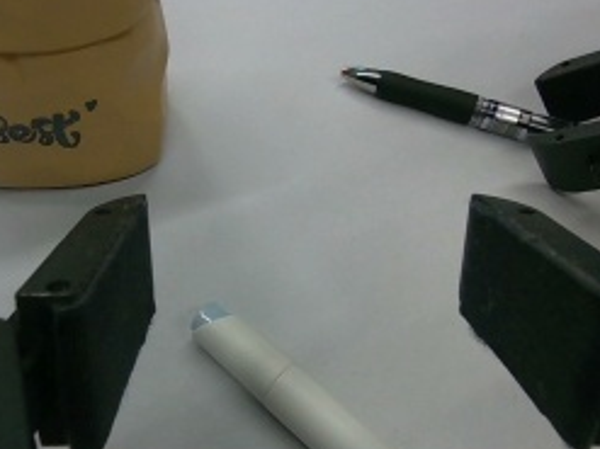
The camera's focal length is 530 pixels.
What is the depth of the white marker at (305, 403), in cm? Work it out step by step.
True size ≈ 1.3 cm
Endpoints: (285, 426), (321, 386)
Apparent size = sqrt((321 - 285)^2 + (426 - 386)^2) = 54 px
Depth = focal length * true size / apparent size = 530 * 1.3 / 54 = 12.8 cm
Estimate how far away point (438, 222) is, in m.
0.184
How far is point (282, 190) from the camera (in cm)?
19.0
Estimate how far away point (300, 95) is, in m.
0.224
